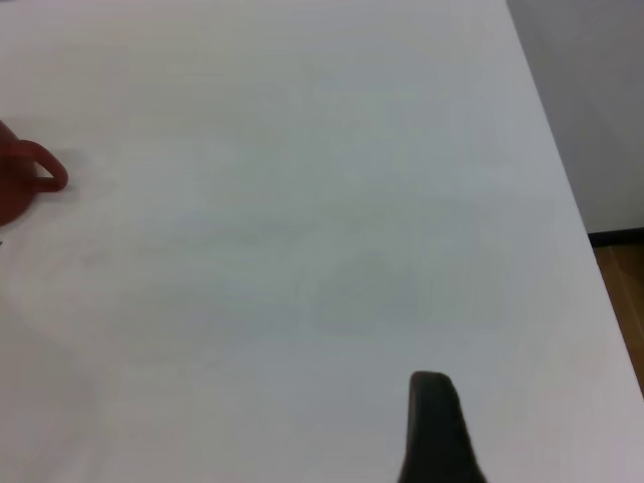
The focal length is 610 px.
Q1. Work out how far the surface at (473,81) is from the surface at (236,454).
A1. approx 44 cm

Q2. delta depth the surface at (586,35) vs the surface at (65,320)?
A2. 38 cm.

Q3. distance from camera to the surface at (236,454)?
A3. The camera is 46 cm from the surface at (236,454).

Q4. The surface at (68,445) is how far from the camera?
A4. 47 cm from the camera.

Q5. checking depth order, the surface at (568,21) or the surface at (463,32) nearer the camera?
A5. That would be the surface at (463,32).

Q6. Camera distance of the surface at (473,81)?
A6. The camera is 64 cm from the surface at (473,81).

